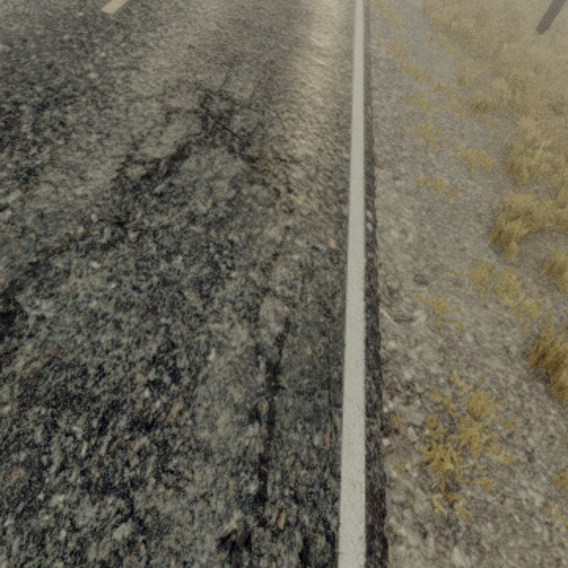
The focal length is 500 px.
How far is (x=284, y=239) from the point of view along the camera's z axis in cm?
456

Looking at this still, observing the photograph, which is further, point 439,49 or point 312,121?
point 439,49

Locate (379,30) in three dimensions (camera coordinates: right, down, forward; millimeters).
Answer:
(1925, -5089, 9501)

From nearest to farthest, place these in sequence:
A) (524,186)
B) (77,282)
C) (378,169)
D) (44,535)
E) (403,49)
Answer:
(44,535) → (77,282) → (378,169) → (524,186) → (403,49)

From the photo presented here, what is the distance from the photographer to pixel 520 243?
19.1ft

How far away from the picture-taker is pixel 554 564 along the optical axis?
3467mm

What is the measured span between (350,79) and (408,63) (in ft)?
7.07

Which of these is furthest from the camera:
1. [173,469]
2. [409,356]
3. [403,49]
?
[403,49]

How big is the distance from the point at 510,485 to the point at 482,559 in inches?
24.1

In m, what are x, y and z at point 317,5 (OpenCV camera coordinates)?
(0.63, -5.32, 9.03)

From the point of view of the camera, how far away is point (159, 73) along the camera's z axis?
5841mm

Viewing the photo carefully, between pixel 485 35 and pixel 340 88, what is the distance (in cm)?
491

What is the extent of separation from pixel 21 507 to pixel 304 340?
202 cm

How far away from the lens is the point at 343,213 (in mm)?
5097

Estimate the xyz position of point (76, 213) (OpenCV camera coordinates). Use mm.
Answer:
(-1666, -592, 4079)

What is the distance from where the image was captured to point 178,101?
5544 mm

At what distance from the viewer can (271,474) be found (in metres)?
3.20

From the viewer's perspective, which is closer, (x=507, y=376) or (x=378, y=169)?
(x=507, y=376)

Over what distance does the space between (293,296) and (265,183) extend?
144cm

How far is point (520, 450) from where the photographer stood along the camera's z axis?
13.0 feet

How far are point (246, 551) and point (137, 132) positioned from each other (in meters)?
3.82

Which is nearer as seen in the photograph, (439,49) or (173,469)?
(173,469)

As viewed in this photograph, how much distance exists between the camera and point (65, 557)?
266 centimetres
